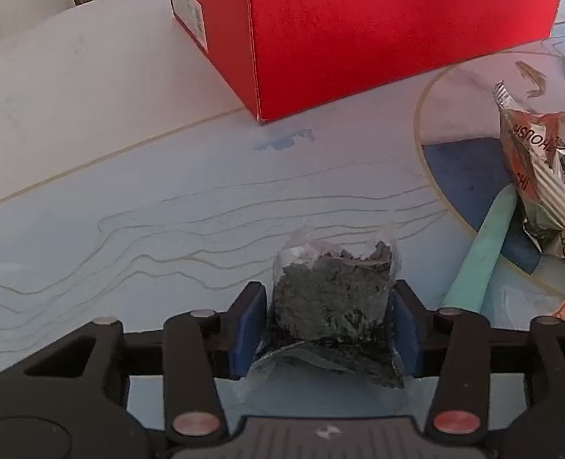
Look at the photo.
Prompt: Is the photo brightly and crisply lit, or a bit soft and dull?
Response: It is a bit soft and dull, with muted light over the table.

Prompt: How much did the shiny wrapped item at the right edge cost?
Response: The photo can't tell us what it cost.

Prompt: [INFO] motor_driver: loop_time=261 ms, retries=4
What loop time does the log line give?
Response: 261 ms

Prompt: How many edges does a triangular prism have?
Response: Nine

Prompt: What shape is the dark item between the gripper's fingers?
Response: Roughly square or blocky

Prompt: How far is the spot at pixel x=391, y=11 beyond the pale green stick at pixel x=486, y=249 as seen from the camera?
Response: 2.2 inches

